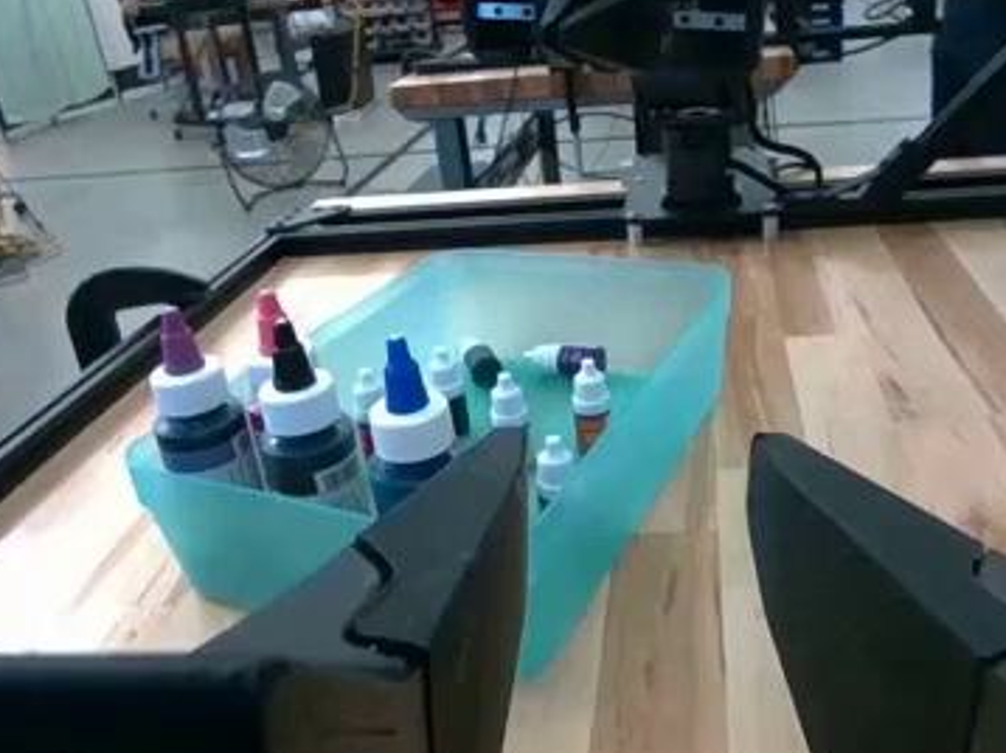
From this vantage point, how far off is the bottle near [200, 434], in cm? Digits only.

35.0

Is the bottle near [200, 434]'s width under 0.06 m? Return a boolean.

True

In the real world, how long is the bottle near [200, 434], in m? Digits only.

0.068

